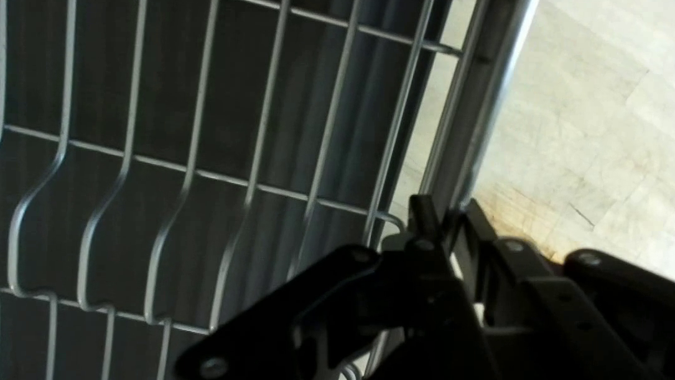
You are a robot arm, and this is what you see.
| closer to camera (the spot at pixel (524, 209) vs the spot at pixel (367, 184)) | spot at pixel (367, 184) |
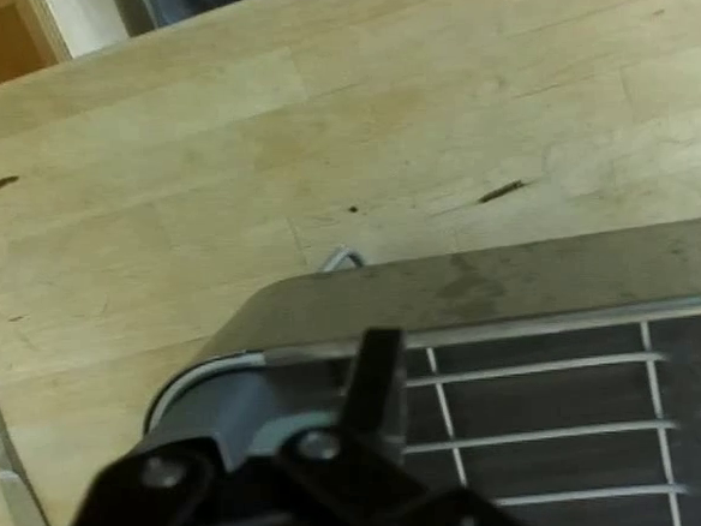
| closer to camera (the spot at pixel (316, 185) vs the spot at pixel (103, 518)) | spot at pixel (103, 518) |
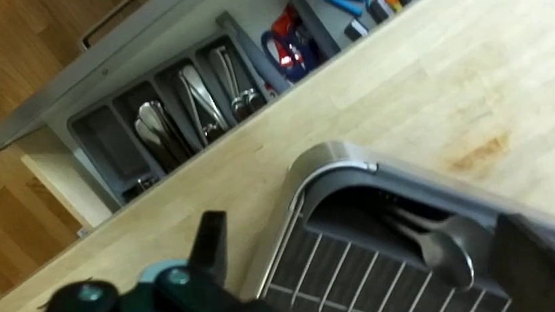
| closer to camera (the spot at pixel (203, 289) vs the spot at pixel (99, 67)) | spot at pixel (203, 289) |
